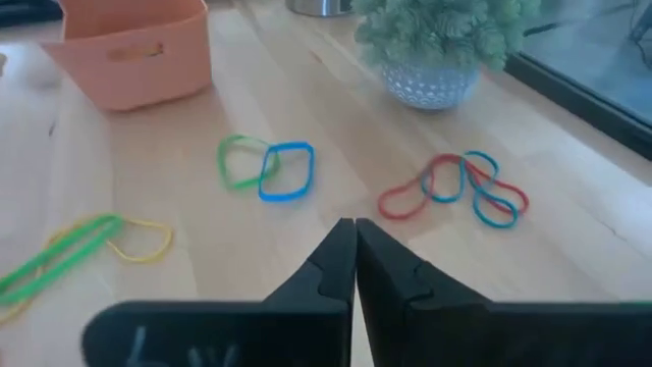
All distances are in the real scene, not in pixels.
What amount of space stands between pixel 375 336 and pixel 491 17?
0.871 ft

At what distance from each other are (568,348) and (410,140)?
0.939 ft

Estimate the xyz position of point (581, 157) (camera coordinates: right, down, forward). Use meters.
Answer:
(0.231, -0.024, 0.297)

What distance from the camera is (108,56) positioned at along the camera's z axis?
0.925 ft

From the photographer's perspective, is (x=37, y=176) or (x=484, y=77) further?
(x=484, y=77)

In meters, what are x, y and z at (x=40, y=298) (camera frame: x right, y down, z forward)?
(-0.177, 0.071, 0.204)

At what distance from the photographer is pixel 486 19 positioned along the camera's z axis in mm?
251

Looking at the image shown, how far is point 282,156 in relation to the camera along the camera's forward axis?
293mm

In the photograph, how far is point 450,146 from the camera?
1.001 feet

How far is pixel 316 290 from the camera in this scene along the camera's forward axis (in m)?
0.061

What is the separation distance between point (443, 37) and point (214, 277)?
0.808ft

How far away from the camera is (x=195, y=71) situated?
0.332 metres

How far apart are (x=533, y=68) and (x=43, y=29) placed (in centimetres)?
64.6

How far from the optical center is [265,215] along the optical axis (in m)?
0.249

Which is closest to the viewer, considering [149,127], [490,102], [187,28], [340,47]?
[187,28]

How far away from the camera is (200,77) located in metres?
0.343

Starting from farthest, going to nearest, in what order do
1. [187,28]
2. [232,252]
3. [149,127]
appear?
[149,127]
[187,28]
[232,252]

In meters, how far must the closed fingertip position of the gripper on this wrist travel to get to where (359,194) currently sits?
0.157

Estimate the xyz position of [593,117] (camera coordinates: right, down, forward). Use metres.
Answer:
(0.265, -0.065, 0.326)

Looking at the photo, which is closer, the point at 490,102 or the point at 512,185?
the point at 512,185

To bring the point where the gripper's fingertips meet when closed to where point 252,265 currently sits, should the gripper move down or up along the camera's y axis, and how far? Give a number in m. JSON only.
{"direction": "down", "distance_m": 0.036}

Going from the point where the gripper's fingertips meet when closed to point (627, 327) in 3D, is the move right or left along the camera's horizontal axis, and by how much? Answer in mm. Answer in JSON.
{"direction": "right", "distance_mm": 21}

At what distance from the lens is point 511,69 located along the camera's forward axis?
1.283ft

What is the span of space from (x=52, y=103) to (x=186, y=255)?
262mm

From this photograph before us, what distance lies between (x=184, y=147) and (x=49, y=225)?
0.377ft

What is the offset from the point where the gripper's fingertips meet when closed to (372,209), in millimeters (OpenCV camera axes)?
(25, 1, 146)

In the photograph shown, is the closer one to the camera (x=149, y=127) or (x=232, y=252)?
(x=232, y=252)
